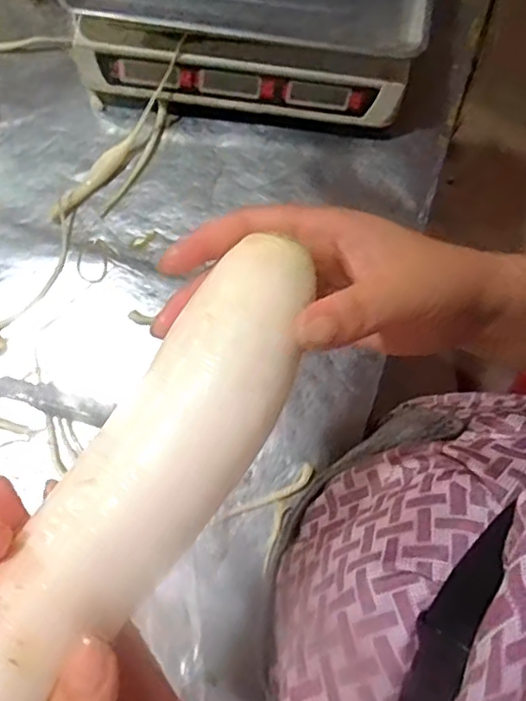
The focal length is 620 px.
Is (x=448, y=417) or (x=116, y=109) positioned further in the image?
(x=116, y=109)

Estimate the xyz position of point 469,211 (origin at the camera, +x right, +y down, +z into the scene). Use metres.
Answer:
(0.491, -0.336, 1.543)

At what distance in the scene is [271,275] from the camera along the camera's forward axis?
25.9cm

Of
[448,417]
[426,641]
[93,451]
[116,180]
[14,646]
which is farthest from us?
[116,180]

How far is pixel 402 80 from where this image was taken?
1.934 ft

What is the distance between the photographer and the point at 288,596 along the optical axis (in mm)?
397

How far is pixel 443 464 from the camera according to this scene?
387 millimetres

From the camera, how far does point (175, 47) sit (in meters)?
0.59

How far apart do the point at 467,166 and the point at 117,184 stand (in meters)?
1.12

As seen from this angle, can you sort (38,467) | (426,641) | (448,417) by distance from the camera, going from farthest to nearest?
(38,467) > (448,417) > (426,641)

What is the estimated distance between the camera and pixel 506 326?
12.37 inches

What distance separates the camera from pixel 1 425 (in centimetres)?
57.5

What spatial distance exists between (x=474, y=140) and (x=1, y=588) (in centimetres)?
154.1

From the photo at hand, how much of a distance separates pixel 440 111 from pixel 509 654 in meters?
0.57

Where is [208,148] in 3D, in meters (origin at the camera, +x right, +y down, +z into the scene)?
(-0.059, -0.213, 0.651)

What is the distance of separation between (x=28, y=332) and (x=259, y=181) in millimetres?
280

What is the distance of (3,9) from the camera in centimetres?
68.2

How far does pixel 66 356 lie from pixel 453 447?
37.1cm

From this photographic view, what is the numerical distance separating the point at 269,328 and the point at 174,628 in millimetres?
383

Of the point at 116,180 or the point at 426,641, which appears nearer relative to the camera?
the point at 426,641

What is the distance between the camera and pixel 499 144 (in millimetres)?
1525

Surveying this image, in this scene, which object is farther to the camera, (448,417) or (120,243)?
(120,243)

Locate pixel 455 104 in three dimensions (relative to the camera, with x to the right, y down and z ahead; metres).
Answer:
(0.201, -0.261, 0.674)
